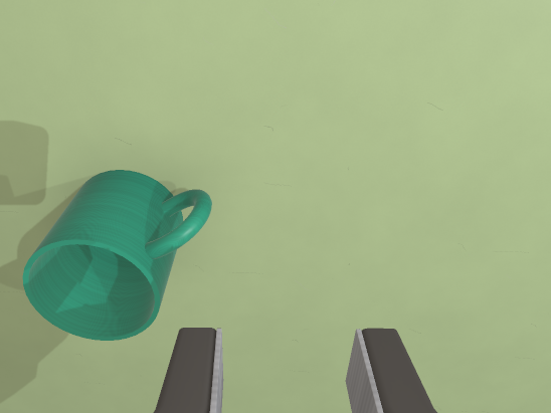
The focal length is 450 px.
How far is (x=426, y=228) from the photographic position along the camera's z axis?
31.2 cm

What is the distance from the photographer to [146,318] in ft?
0.846

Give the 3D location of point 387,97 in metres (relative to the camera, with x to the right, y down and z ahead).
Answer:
(0.065, -0.063, 0.263)

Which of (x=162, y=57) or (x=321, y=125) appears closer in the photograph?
(x=162, y=57)

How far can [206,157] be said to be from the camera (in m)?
0.282

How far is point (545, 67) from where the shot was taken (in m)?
0.255

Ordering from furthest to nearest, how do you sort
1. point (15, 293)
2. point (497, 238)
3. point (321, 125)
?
point (15, 293)
point (497, 238)
point (321, 125)

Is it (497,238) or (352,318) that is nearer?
(497,238)

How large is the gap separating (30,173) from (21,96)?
2.04 inches

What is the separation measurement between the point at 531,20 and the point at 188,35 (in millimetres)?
181

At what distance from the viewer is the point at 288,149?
0.918 feet

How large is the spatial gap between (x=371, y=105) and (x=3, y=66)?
212 millimetres

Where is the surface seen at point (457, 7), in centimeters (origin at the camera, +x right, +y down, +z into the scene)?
(9.4, -10.3, 23.8)

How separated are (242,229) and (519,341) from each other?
0.247 meters

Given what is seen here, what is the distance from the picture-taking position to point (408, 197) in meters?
0.299

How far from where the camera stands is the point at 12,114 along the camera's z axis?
0.873 ft

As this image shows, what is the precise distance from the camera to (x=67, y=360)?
1.265 feet
